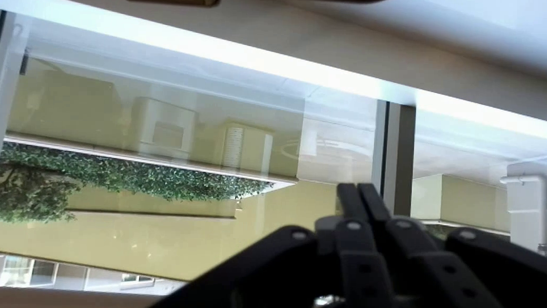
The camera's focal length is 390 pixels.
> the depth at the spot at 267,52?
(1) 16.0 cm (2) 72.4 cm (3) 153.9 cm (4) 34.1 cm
(2)
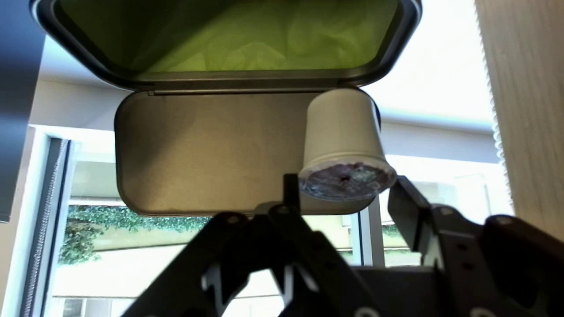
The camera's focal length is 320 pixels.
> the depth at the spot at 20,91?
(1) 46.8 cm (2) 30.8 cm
(2)
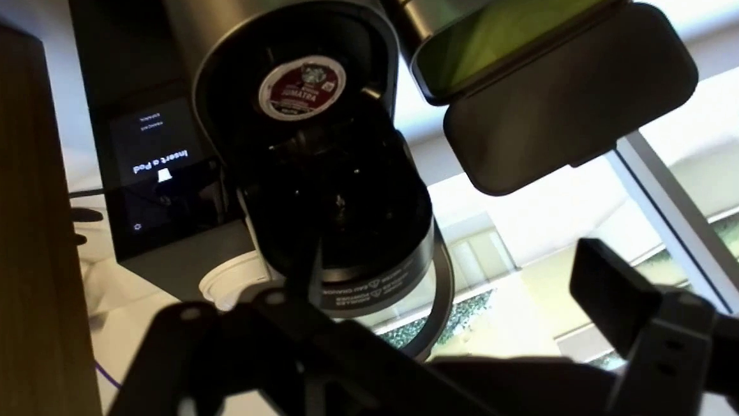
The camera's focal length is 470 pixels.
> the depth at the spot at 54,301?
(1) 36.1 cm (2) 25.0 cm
(1)
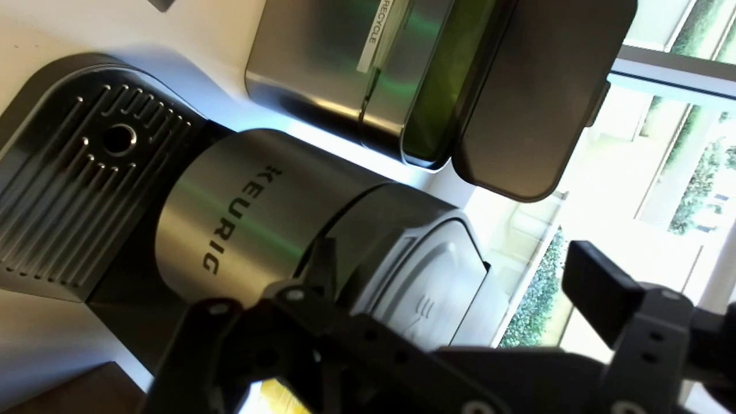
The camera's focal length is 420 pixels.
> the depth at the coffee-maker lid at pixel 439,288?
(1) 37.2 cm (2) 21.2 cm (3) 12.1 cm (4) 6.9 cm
(2)
